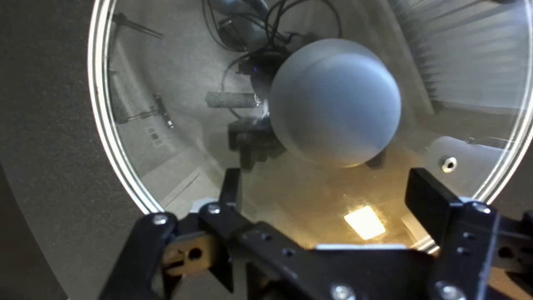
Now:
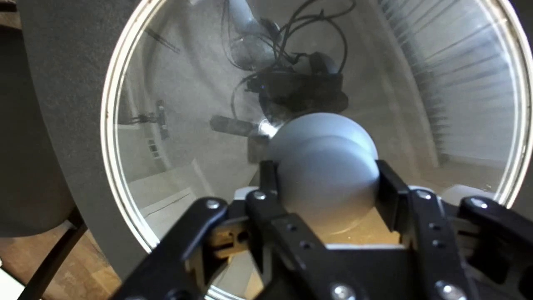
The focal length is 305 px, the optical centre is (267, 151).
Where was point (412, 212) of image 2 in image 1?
on the gripper
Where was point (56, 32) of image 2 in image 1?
[21, 102]
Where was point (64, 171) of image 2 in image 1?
[49, 260]
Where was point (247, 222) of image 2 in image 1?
on the gripper
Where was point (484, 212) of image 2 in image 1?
on the gripper
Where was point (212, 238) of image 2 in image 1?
on the gripper
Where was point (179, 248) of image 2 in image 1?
on the gripper
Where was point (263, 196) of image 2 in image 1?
on the gripper
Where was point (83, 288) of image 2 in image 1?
out of view
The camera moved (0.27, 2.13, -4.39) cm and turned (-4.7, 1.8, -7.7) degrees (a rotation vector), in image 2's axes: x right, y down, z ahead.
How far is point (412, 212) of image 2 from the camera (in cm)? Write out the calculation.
In image 1: it moves with the camera, so can't triangulate
Estimated depth ≈ 11.1 cm
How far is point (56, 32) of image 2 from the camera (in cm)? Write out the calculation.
In image 1: (21, 102)
Lens distortion: small
With the camera's turn undone = (21, 102) rotated by (4.7, -1.8, 7.7) degrees = (10, 39)
Shift in x = 10 - 56 = -46 px
Pixels from centre = 10 - 267 = -257 px
Depth = (focal length × move right - pixels from centre × move ahead) / shift = (305 × 0.27 - (-257) × (-4.39)) / (-46) = (82.35 - 1128.23) / (-46) = -1045.88 / (-46) = 22.7 cm
